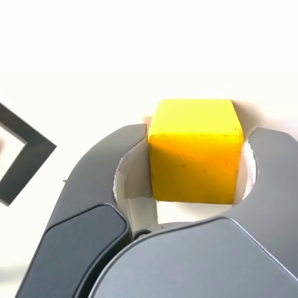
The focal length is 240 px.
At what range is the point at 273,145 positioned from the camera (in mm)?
86

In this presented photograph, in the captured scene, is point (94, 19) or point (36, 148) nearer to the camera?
point (94, 19)

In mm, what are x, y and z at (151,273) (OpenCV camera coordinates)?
(0, 27, 53)

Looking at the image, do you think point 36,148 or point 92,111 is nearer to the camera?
point 92,111

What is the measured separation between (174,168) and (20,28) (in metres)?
0.113

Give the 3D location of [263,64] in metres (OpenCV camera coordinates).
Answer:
(0.057, -0.042, 0.119)

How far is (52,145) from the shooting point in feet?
0.562

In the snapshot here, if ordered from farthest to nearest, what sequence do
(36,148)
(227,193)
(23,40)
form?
(36,148) → (23,40) → (227,193)

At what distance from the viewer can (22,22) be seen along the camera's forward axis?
0.425 feet

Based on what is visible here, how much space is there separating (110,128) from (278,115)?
98 mm

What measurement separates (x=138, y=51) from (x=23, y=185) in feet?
0.483

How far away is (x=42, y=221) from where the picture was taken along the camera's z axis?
0.730ft

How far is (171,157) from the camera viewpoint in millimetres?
102

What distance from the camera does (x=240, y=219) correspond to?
0.061 meters

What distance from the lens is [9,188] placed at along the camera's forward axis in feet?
0.675

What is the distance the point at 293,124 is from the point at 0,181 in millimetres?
220

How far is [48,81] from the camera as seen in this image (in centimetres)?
14.5
